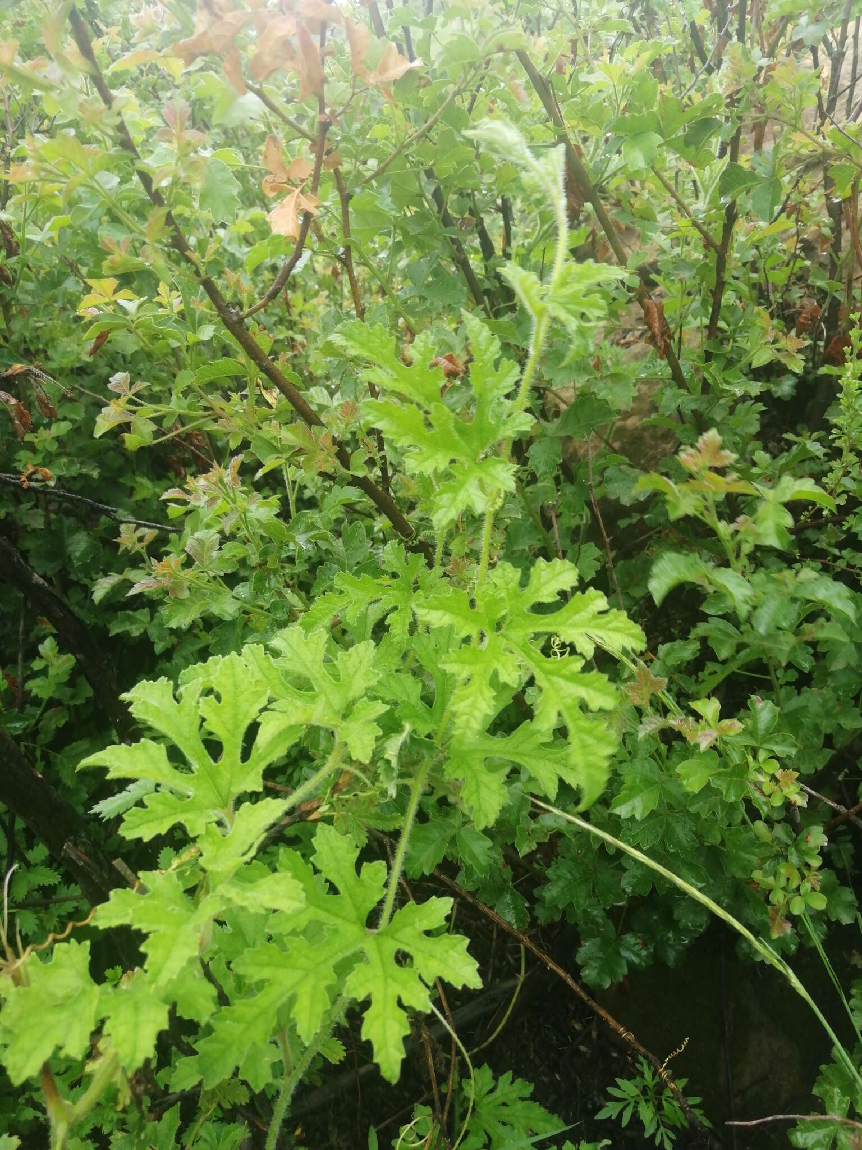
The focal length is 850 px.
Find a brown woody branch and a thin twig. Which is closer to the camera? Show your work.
Brown woody branch: at (230, 310), depth ≈ 47.4 cm
Thin twig: at (591, 194), depth ≈ 58.7 cm
Comparison: 47.4 < 58.7
Closer: brown woody branch
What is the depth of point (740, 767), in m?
0.47
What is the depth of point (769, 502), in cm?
39.6
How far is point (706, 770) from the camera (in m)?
0.47
